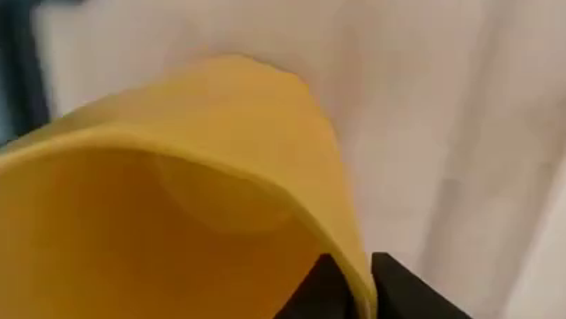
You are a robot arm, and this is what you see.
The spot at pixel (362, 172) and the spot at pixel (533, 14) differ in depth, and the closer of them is the spot at pixel (533, 14).
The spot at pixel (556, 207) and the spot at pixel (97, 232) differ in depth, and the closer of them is the spot at pixel (97, 232).
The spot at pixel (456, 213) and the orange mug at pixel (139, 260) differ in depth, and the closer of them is the orange mug at pixel (139, 260).
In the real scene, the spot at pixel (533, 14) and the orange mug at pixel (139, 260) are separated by 6 inches, point to point.
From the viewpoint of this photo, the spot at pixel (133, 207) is 6 inches away.
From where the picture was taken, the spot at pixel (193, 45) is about 6 inches away.
